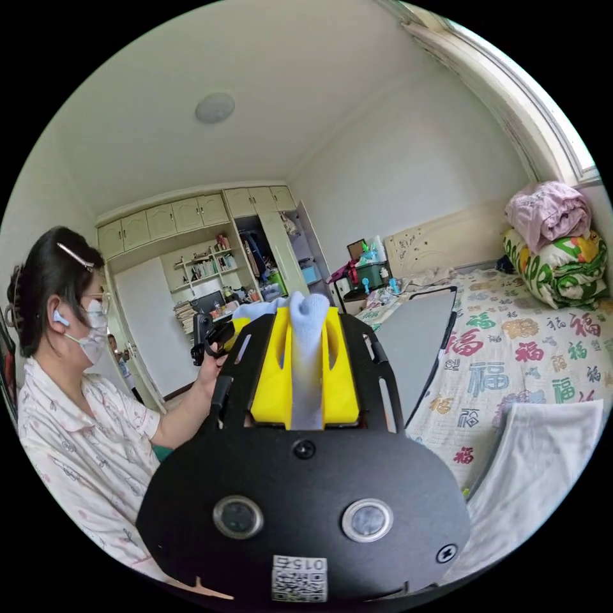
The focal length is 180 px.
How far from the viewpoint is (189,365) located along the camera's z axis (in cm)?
431.4

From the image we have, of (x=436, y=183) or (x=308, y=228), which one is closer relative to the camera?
(x=436, y=183)

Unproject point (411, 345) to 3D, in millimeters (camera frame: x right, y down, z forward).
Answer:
(878, 240, 1279)

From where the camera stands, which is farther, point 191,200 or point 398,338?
point 191,200

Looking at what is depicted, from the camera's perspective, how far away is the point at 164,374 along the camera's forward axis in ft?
12.939

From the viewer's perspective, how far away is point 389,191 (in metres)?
2.976

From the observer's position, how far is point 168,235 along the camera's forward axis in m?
3.413

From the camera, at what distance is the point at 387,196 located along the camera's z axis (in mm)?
3052

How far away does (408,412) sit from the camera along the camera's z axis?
0.716m

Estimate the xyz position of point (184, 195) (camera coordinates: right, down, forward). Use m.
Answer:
(-3.022, -3.062, 3.389)

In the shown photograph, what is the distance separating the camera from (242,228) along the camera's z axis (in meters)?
4.626

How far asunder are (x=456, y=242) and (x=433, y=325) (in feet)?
7.574

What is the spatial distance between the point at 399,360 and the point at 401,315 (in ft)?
3.197

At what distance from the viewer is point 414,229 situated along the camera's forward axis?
293.6 centimetres

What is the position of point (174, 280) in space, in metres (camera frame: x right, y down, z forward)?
(-3.570, -0.963, 4.226)

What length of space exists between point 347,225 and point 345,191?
2.779ft

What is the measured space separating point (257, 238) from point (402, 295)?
3.898 metres

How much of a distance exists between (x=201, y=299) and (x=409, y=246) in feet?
16.737

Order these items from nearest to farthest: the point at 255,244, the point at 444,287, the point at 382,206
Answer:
1. the point at 444,287
2. the point at 382,206
3. the point at 255,244

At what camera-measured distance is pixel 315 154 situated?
12.465 ft

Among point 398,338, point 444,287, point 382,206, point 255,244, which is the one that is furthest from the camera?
point 255,244

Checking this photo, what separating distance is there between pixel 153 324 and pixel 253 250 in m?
3.445
